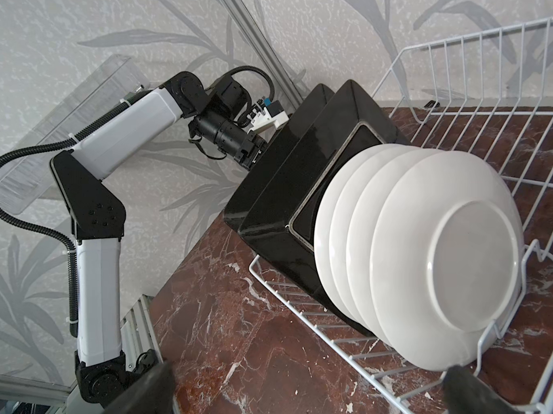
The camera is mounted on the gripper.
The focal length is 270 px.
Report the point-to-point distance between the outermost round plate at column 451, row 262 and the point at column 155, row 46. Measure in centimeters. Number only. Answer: 77
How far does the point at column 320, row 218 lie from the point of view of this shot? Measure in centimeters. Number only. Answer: 28
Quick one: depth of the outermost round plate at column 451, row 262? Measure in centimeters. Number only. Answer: 22
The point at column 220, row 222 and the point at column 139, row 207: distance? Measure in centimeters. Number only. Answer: 21
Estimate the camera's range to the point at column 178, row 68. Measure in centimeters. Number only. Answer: 74
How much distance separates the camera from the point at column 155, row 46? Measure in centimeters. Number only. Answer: 70
